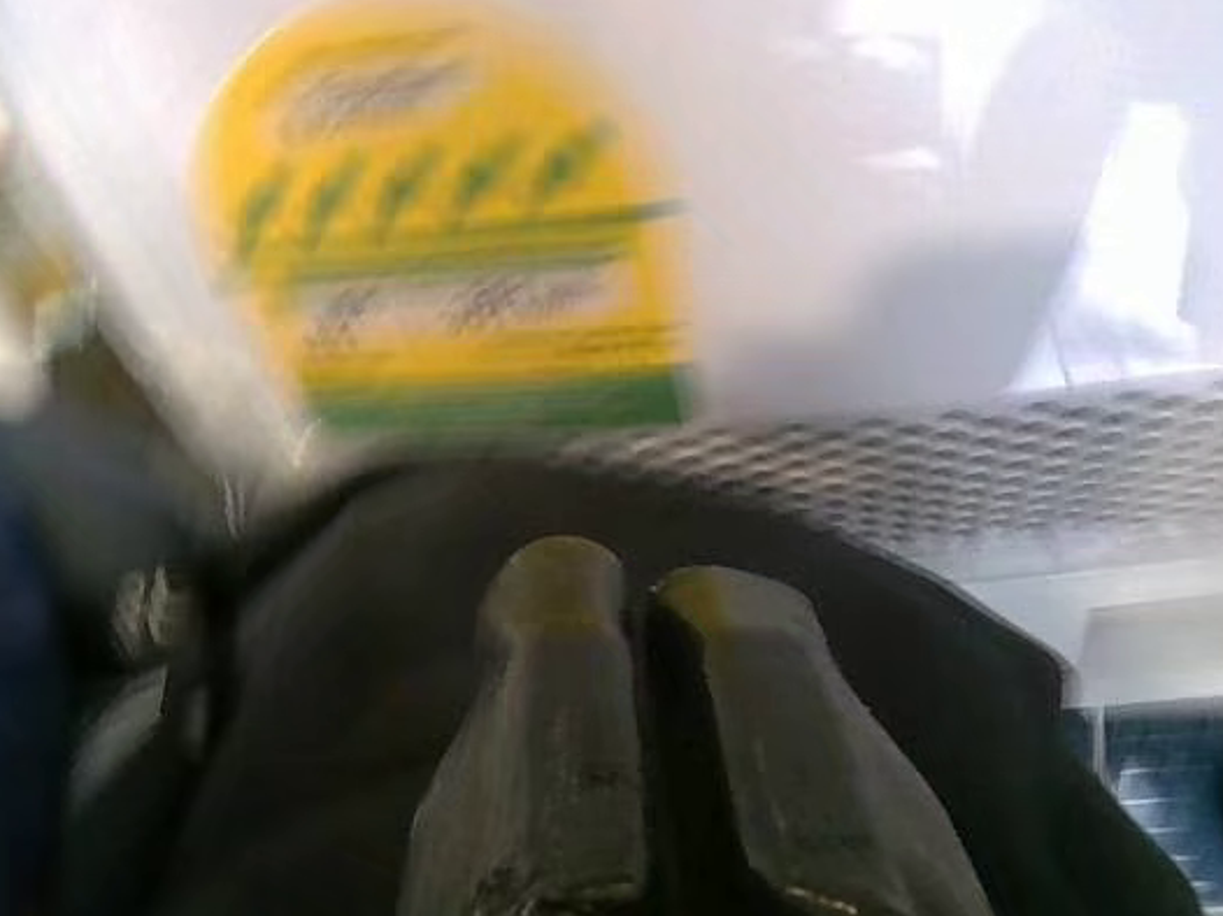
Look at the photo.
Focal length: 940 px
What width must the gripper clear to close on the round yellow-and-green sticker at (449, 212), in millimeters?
74mm
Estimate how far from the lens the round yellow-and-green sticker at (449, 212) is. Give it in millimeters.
141mm
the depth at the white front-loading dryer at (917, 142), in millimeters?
126mm
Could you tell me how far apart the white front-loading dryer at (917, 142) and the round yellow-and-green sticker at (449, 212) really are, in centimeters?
6.6cm
